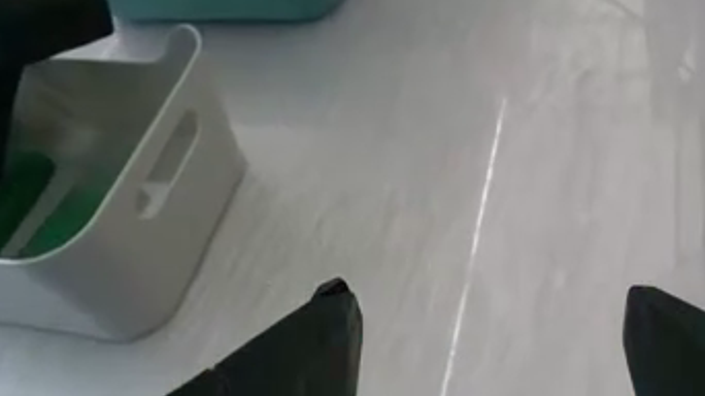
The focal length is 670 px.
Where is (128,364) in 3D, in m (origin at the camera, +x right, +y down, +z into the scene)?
(-0.107, 0.081, 0.340)

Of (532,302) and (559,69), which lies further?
(559,69)

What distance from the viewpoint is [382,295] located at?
0.332 m

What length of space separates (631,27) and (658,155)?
10.5cm

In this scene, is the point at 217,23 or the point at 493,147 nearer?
the point at 493,147

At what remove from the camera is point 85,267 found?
29.2cm

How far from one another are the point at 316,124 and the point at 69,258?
17.0 centimetres

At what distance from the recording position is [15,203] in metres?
0.402

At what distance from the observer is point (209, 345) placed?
33.6 cm

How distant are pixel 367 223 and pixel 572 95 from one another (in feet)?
0.469

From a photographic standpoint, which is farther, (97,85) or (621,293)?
(97,85)

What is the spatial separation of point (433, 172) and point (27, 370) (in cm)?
22.8

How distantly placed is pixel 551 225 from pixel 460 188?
54 mm

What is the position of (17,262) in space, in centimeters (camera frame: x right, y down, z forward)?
(-13.1, 2.6, 28.1)

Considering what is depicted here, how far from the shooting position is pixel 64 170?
0.426 meters

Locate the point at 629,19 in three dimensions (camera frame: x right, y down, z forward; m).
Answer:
(0.178, -0.115, 0.408)

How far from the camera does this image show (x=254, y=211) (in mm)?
380

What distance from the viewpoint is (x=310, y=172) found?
388 millimetres

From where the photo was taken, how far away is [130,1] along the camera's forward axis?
484 mm

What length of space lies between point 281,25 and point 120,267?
0.233 m

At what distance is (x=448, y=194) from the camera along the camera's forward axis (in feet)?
1.180
